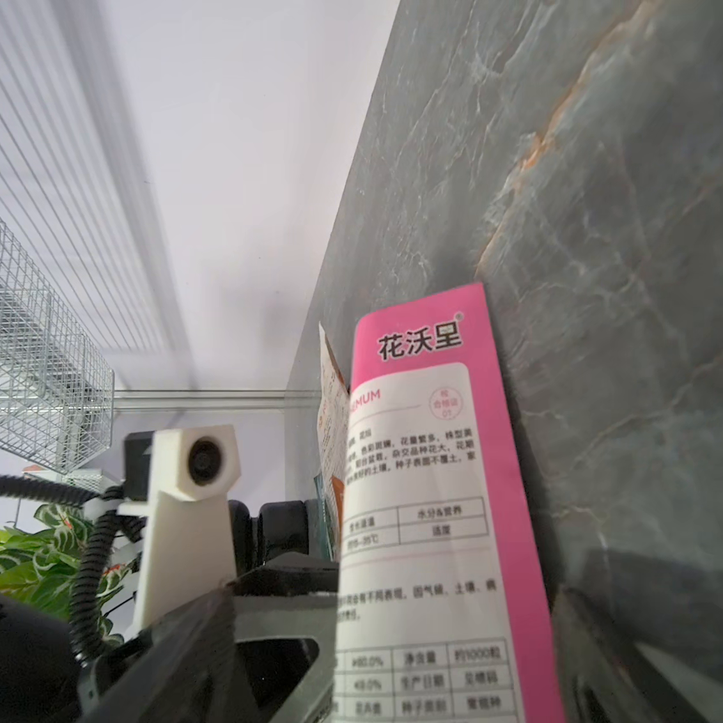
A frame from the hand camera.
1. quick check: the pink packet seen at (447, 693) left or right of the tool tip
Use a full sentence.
Relative to the gripper, the pink packet is on the right.
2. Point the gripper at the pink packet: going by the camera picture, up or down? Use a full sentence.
In the camera picture, the vertical way to aim at the pink packet is down.
